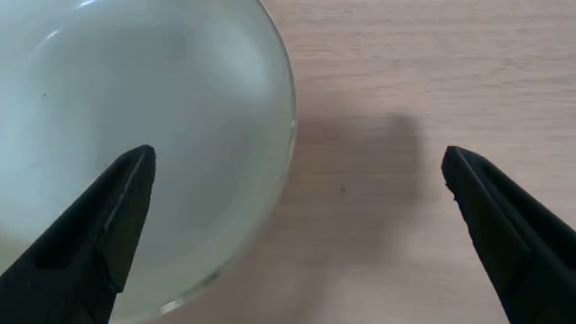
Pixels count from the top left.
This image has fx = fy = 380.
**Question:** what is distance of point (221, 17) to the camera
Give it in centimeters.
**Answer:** about 16.9 centimeters

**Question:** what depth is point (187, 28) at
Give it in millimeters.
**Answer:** about 174 millimeters

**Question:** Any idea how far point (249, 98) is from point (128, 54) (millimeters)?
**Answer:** about 63 millimeters

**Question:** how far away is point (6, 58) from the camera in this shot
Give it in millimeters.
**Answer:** about 176 millimeters

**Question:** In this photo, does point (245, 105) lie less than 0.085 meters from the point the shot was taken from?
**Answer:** nope

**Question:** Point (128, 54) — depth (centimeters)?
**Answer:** about 17.7 centimeters

